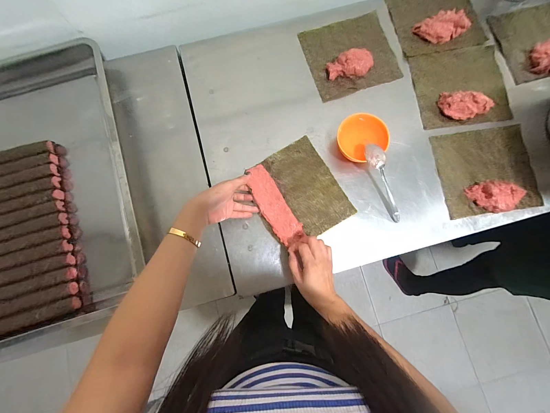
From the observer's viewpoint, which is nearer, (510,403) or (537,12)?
(537,12)

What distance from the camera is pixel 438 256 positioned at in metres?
1.23

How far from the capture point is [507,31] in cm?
56.8

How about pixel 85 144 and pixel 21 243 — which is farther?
pixel 85 144

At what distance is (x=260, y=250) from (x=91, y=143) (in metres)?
0.47

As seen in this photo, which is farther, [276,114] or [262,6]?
[262,6]

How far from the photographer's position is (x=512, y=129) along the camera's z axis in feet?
1.70

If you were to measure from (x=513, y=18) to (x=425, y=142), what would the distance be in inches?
15.93

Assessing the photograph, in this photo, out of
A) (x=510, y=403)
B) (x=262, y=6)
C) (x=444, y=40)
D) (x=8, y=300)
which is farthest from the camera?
(x=510, y=403)

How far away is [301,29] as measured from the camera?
56.6 cm

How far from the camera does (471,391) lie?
1.14m

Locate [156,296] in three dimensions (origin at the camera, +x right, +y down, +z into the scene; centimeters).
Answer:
(-14.7, 11.1, 28.9)

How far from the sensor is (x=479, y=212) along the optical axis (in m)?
0.49

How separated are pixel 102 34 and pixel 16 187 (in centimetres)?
38.7

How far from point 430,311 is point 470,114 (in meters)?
1.10

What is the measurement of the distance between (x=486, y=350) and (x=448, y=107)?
4.431 feet

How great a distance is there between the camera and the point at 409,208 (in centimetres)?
50.5

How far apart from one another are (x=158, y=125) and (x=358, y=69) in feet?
1.56

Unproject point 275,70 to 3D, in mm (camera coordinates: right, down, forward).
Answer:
(1, -323, 555)

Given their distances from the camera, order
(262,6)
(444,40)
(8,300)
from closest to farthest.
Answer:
(8,300), (444,40), (262,6)

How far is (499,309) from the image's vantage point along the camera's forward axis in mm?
1201

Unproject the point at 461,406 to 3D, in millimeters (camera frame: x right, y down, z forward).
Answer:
(902, 966, 1126)

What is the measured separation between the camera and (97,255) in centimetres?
52.1
